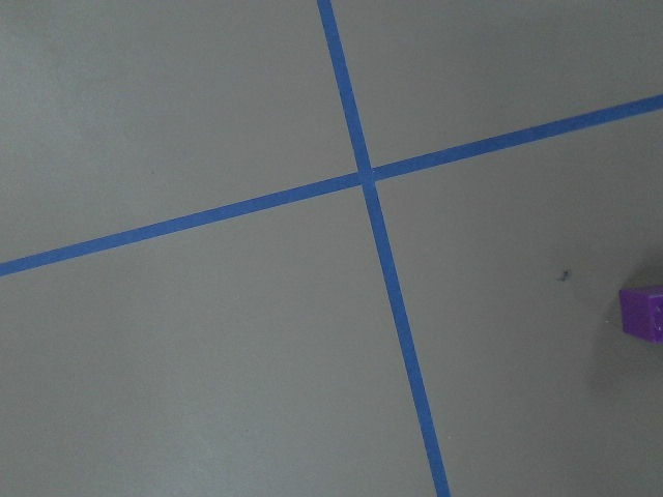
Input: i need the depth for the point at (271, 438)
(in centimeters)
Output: That's 36.7 cm.
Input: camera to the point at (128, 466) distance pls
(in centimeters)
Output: Roughly 37.8 cm from the viewpoint.
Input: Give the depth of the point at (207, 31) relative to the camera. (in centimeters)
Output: That's 36.0 cm.
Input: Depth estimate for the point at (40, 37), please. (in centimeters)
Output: The point at (40, 37) sits about 37.1 cm away.
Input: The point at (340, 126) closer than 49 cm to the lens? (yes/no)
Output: yes
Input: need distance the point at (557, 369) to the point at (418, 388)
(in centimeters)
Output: It comes to 10.1 cm.
